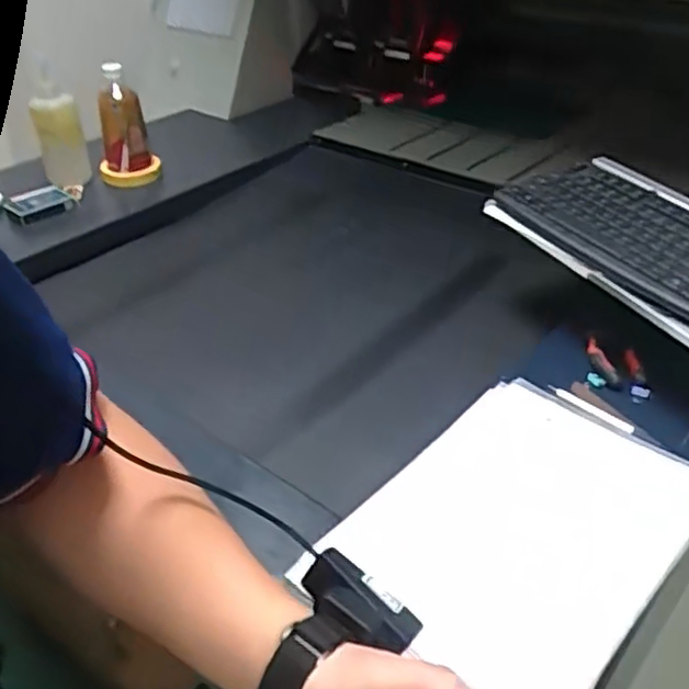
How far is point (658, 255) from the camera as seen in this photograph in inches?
28.77

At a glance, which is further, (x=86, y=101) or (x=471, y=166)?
(x=471, y=166)

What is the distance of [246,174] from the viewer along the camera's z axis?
1.292 m

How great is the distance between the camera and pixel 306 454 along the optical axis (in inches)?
33.24

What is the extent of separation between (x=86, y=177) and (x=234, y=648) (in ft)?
3.361

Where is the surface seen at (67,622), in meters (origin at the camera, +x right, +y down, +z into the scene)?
(-0.470, 0.472, 1.231)

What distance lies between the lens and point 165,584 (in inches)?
15.25

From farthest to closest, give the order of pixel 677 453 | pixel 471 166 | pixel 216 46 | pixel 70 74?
pixel 216 46 > pixel 471 166 > pixel 70 74 > pixel 677 453

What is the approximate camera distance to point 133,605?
392mm

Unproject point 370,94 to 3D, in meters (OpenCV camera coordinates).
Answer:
(0.055, -0.534, 1.552)

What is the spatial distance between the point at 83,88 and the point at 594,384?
36.22 inches

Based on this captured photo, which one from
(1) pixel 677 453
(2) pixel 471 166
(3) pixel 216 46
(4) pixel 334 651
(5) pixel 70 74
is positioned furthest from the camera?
(3) pixel 216 46

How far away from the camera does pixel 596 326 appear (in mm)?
833

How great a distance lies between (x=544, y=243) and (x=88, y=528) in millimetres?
577

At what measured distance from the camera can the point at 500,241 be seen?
42.57 inches

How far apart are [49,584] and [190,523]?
3.159 feet

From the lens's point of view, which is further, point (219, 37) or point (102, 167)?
point (219, 37)

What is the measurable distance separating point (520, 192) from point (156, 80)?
3.521ft

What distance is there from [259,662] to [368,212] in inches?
37.41

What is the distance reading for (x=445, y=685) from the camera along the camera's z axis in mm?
307

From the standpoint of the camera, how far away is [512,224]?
837 millimetres

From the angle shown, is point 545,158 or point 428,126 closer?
point 545,158

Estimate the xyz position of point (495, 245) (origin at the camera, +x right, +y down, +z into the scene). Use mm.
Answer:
(226, -149, 1088)
